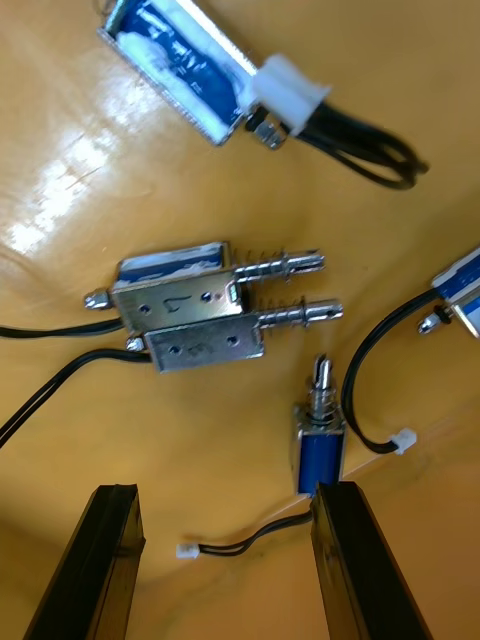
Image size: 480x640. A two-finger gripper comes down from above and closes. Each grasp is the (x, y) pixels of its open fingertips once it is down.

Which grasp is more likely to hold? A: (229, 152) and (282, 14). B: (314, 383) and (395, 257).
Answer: A

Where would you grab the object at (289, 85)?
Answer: [[274, 192], [361, 45]]

